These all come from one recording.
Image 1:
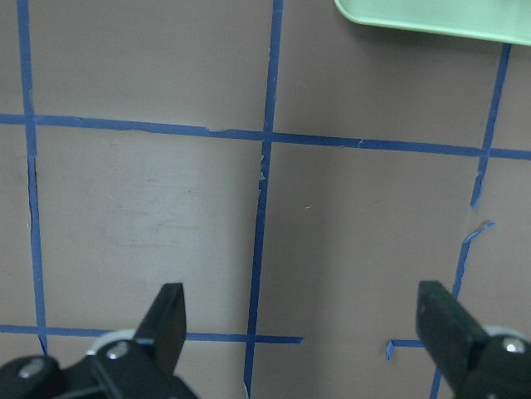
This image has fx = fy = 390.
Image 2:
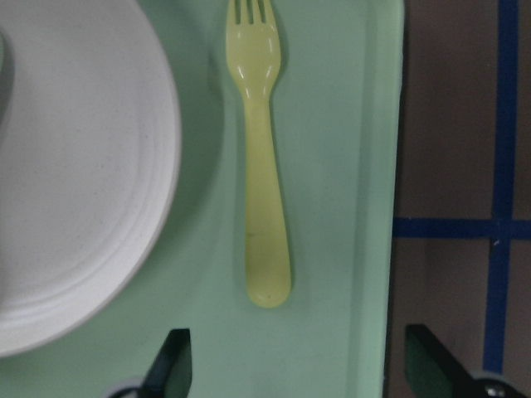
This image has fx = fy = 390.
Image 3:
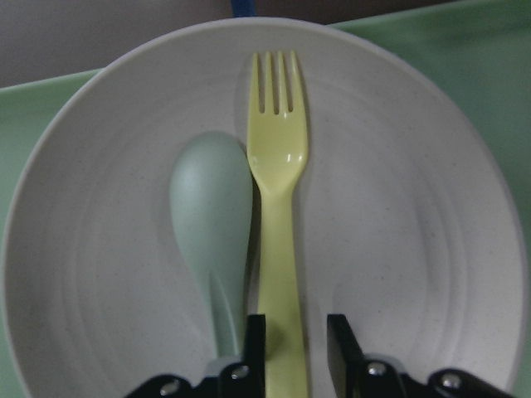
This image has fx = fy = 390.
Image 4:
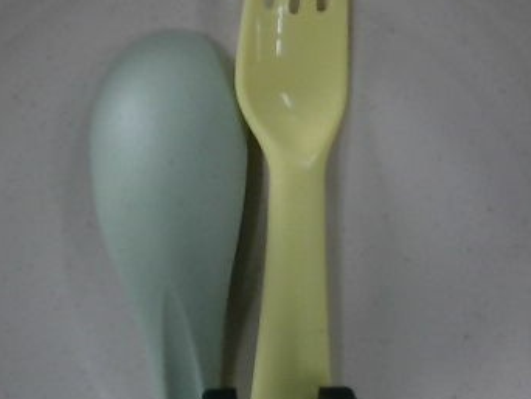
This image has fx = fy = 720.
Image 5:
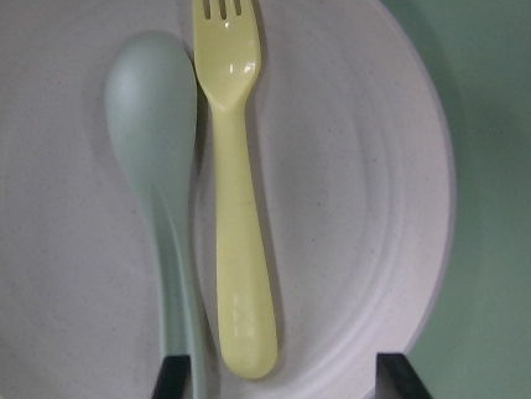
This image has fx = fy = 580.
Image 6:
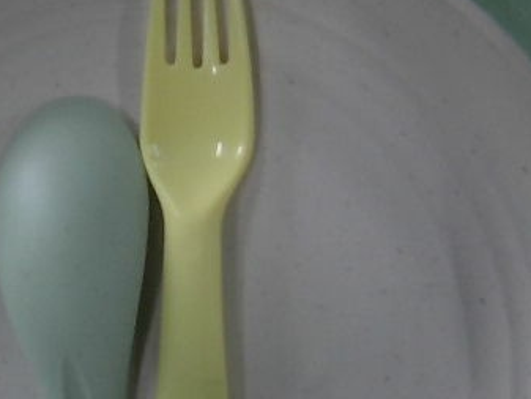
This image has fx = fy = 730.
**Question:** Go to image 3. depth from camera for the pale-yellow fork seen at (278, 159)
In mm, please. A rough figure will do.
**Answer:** 164 mm.

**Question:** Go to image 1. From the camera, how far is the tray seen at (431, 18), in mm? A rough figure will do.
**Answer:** 386 mm.

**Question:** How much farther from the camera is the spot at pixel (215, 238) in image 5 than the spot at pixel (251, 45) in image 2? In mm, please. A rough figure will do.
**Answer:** 36 mm.

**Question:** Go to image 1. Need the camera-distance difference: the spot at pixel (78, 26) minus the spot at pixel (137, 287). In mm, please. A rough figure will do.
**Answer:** -64 mm.

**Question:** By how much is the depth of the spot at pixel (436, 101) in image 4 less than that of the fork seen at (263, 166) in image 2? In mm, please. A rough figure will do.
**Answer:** 28 mm.

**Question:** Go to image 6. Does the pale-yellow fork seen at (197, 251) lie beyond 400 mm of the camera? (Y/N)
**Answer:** N.

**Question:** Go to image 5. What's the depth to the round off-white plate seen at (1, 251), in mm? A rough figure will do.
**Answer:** 230 mm.

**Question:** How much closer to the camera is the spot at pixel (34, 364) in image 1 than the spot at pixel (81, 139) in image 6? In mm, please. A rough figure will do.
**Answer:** 68 mm.

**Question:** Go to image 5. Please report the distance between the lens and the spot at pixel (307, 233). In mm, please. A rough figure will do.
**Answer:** 227 mm.

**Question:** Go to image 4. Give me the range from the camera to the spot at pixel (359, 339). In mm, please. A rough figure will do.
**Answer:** 167 mm.

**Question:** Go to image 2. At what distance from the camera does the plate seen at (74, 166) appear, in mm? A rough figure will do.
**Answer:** 194 mm.

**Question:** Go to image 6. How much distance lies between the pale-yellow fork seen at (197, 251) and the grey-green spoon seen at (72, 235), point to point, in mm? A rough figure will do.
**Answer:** 28 mm.

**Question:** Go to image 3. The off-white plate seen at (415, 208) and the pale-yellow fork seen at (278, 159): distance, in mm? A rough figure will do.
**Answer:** 60 mm.

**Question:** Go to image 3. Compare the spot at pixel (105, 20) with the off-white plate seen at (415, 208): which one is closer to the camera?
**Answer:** The off-white plate seen at (415, 208).

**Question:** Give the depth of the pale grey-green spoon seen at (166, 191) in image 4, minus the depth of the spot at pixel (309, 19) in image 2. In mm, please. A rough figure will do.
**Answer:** -39 mm.

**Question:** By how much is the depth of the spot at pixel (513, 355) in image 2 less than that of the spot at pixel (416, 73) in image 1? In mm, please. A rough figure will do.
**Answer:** 209 mm.

